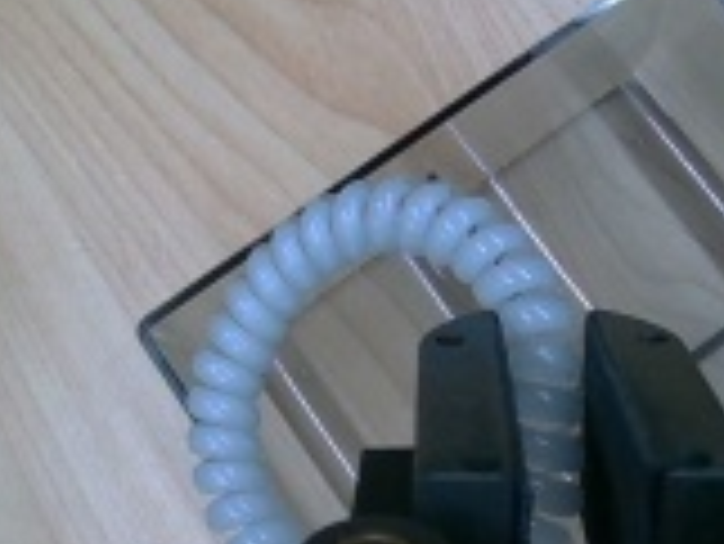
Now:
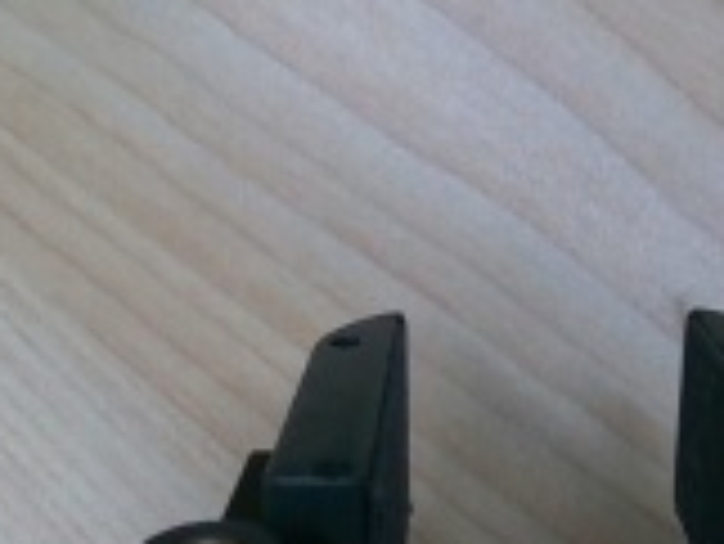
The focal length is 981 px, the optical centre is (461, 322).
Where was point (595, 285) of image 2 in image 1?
out of view
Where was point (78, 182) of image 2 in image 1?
out of view
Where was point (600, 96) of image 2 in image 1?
out of view
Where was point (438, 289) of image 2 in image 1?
out of view
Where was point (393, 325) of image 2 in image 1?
on the gripper
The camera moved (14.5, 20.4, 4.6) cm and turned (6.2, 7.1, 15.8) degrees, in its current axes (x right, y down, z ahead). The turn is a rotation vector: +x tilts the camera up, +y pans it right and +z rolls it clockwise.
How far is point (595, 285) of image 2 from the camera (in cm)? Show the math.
Same point in image 1: out of view, so can't triangulate
Depth by eye ≈ 12.3 cm
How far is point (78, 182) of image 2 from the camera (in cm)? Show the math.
Same point in image 1: out of view, so can't triangulate
Depth by eye ≈ 12.5 cm
